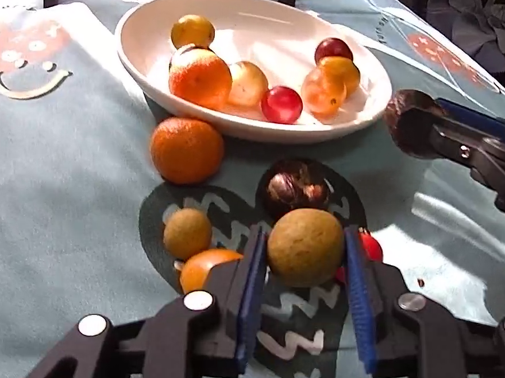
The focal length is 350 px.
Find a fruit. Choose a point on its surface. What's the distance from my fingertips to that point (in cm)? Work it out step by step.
Where the fingertips would meet: pixel (302, 236), depth: about 13.1 cm
Fruit: pixel (187, 149), depth: about 19.6 cm
Forward = object depth - fingertip depth = 19.6 - 13.1 = 6.5 cm
Right of the fingertips: about -6.7 cm
Down from the fingertips: about -3.2 cm
Straight-line distance = sqrt(forward^2 + right^2 + down^2) = sqrt(6.5^2 + (-6.7)^2 + (-3.2)^2) = 9.9 cm
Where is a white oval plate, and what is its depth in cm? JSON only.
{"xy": [273, 35], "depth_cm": 39.6}
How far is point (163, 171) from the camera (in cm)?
19.9
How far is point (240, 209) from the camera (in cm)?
21.4
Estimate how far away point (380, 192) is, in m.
0.26
